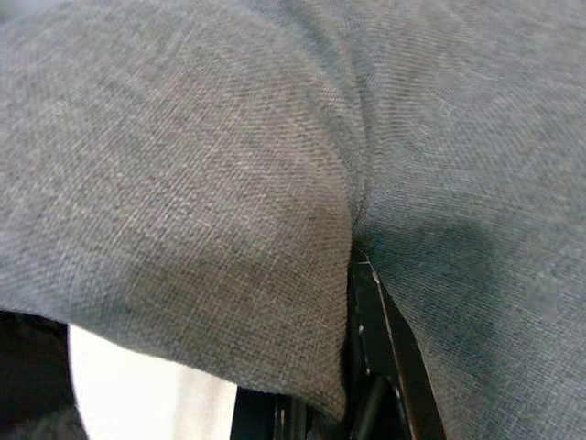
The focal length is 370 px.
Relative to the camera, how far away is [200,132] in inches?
2.52

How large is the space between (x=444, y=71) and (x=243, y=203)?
2.70 inches

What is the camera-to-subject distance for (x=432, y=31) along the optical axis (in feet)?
0.319

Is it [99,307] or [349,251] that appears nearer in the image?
[99,307]

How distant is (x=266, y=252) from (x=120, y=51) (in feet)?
0.147

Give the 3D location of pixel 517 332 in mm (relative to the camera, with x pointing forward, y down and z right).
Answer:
(79, 24, 47)

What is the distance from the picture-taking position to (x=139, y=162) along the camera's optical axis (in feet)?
0.197

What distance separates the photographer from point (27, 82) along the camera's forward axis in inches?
2.45

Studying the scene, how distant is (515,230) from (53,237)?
8.9cm

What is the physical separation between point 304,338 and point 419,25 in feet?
0.276

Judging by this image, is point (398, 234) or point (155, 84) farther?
point (398, 234)

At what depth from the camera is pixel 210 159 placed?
0.205ft

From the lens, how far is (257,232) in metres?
0.061

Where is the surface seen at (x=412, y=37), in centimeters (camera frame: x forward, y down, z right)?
(9.6, -4.7, 3.0)

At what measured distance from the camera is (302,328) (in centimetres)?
6.3

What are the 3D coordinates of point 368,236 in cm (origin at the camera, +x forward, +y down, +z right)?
(9.7, 0.5, 1.9)

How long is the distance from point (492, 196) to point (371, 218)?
0.093 feet

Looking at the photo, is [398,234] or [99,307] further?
[398,234]

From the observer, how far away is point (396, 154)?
3.74 inches

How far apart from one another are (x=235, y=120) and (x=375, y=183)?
4.3 centimetres

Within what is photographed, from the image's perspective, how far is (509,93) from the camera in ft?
0.297
